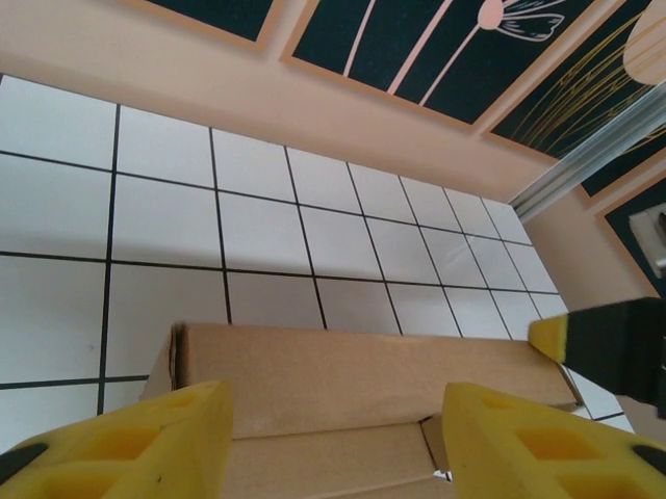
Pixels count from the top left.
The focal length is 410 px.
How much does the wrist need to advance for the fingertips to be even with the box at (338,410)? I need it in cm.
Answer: about 7.3 centimetres
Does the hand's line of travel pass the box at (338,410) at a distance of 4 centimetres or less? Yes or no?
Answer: no
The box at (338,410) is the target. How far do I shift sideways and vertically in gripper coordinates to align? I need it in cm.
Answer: 0.2 centimetres right, 8.3 centimetres down
